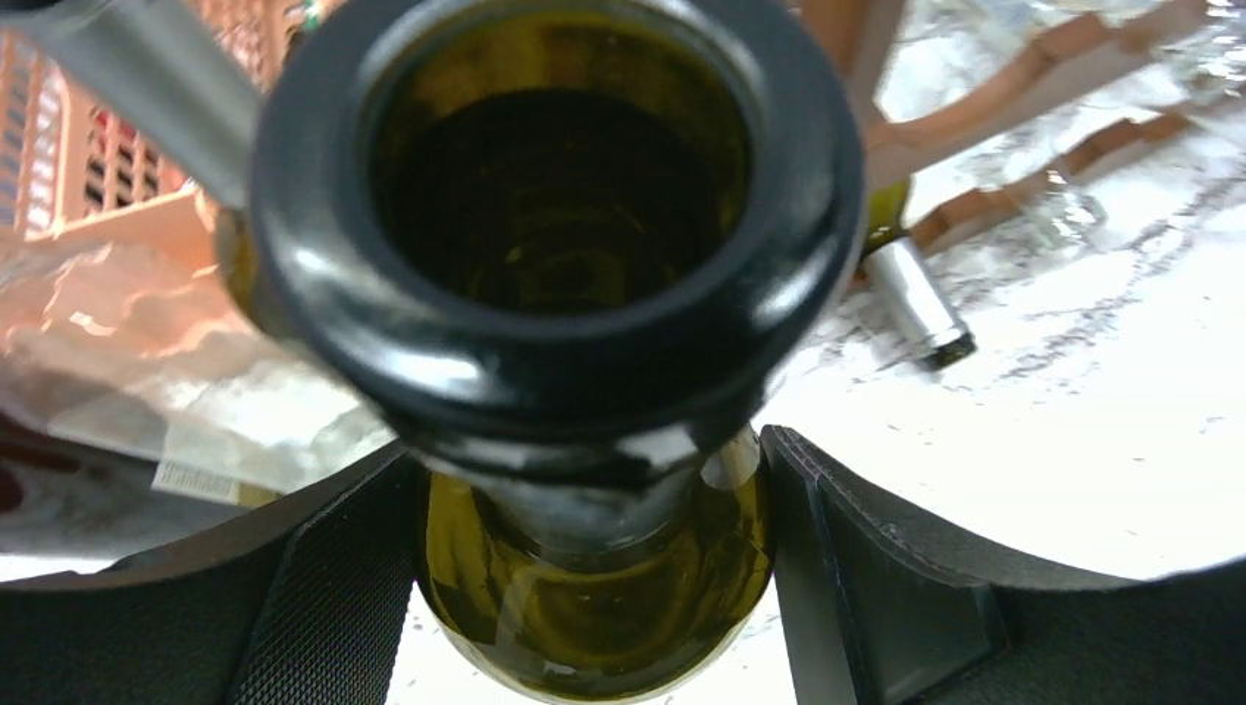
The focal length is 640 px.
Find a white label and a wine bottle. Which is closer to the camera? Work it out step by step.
White label: at (184, 481), depth: about 27.6 cm
Wine bottle: at (932, 326), depth: about 32.0 cm
Compare the depths: 27.6 < 32.0
Closer: white label
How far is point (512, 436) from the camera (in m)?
0.05
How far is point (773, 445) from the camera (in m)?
0.13
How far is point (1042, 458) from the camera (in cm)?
32.9
